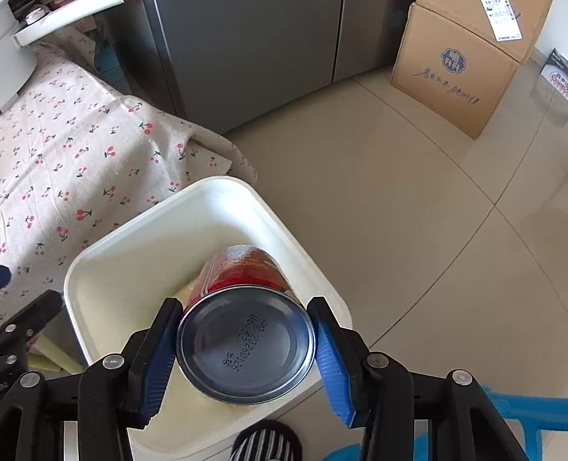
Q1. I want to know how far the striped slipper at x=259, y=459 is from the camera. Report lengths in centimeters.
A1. About 34.6 centimeters from the camera.

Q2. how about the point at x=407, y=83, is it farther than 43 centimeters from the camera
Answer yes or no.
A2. yes

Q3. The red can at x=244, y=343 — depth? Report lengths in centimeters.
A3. Looks like 9.9 centimeters.

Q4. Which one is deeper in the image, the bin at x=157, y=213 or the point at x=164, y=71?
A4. Farther: the point at x=164, y=71

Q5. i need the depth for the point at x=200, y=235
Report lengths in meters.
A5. Somewhere near 0.358 meters.

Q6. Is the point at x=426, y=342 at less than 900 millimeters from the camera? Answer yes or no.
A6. yes

